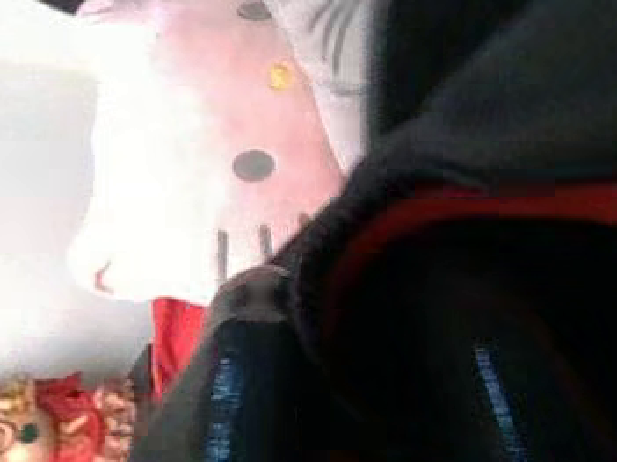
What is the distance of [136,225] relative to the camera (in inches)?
28.32

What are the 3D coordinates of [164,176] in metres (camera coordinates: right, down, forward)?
(-0.143, -0.054, 0.703)

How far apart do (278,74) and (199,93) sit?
0.261 feet

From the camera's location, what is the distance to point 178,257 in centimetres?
72.2

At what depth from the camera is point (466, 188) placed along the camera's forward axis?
0.237ft

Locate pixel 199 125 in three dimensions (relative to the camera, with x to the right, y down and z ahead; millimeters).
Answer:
(-106, -103, 692)

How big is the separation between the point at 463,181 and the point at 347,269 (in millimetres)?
15

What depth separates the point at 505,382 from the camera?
63 mm

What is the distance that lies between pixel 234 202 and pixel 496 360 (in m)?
0.634

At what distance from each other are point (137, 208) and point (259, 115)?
156mm

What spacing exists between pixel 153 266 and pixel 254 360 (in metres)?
0.685

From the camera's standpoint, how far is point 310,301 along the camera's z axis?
7.4 cm

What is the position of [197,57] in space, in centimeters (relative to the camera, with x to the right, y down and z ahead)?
(-10.9, -17.1, 70.2)

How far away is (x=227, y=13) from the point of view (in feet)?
2.333

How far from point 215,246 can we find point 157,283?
0.282ft

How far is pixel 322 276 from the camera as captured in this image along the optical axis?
0.076 metres

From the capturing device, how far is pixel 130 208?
0.715 m

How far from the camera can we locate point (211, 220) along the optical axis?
2.293 feet
